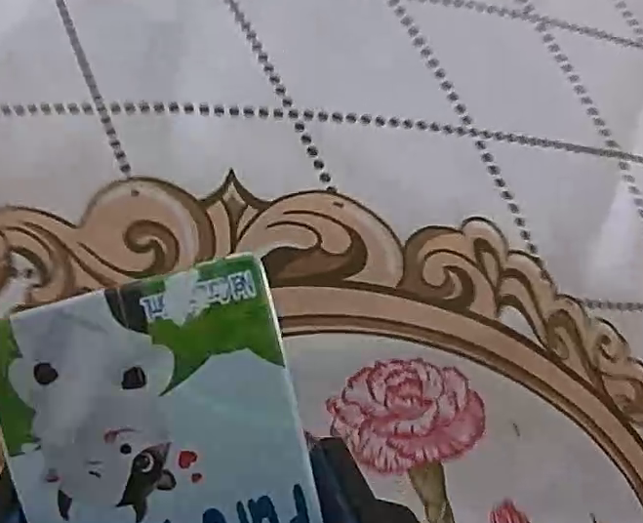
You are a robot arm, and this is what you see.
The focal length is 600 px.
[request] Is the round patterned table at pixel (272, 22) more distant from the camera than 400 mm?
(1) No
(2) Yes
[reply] (1) No
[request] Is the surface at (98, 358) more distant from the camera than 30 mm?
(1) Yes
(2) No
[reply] (1) Yes
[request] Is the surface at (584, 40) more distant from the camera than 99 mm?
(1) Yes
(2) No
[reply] (1) Yes
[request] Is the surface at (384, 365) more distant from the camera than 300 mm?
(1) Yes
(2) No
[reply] (2) No
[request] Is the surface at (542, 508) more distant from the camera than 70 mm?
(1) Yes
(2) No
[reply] (1) Yes
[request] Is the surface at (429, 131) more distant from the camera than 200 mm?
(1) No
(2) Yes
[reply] (1) No
